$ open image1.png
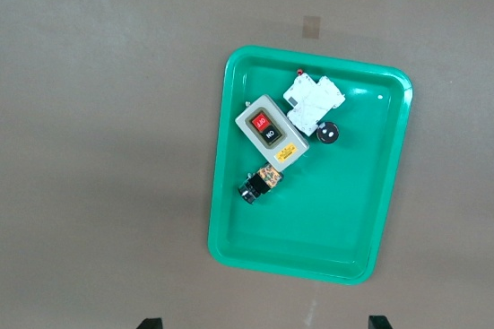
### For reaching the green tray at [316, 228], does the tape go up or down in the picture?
Down

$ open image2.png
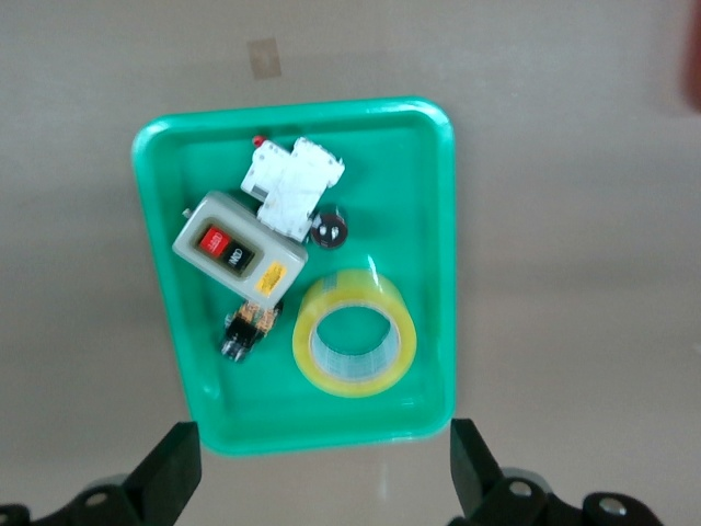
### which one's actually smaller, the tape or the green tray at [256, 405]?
The tape

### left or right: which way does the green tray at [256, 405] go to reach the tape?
Right

